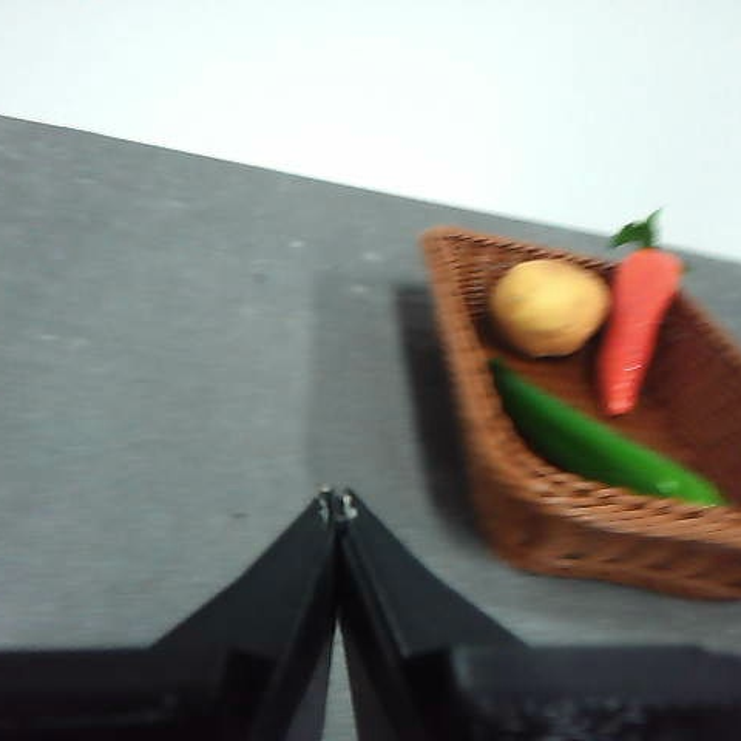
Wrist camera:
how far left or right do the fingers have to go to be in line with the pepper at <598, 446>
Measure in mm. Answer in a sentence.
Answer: To be in line with the pepper at <598, 446>, the fingertips should slide 129 millimetres right.
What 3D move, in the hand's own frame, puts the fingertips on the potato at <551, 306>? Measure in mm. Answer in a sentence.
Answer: It's 133 millimetres right, 43 millimetres down and 308 millimetres forward in the gripper's frame.
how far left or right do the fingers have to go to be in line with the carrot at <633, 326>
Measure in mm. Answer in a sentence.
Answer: To be in line with the carrot at <633, 326>, the fingertips should slide 191 millimetres right.
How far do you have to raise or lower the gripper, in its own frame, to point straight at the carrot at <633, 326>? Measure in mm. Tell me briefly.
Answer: You'd move 60 millimetres down.
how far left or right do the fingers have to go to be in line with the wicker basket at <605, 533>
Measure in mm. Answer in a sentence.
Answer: To be in line with the wicker basket at <605, 533>, the fingertips should slide 105 millimetres right.
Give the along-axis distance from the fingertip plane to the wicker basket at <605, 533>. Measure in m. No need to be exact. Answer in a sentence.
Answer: Moving straight along its axis, the tool tip reaches the level of the wicker basket at <605, 533> after 0.12 metres.
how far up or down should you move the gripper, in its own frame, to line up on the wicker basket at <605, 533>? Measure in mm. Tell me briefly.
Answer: It's 84 millimetres down.
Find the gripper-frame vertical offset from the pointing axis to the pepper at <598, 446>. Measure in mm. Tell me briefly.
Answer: Go 85 millimetres down.
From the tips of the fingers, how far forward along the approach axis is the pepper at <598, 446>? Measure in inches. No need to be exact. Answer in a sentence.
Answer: For the fingertips to be even with the pepper at <598, 446>, the arm must advance 8 inches.
